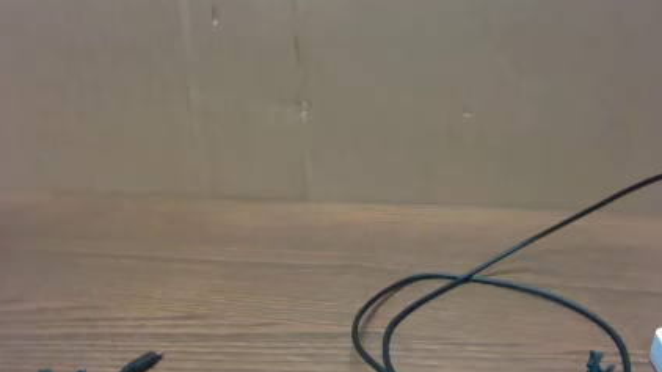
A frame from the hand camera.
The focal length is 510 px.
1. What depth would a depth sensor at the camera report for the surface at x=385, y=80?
roughly 59.8 centimetres
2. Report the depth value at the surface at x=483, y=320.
roughly 41.1 centimetres
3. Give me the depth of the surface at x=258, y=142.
roughly 65.4 centimetres
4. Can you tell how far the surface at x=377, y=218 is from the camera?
roughly 60.4 centimetres
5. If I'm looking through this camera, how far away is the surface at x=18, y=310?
roughly 45.9 centimetres
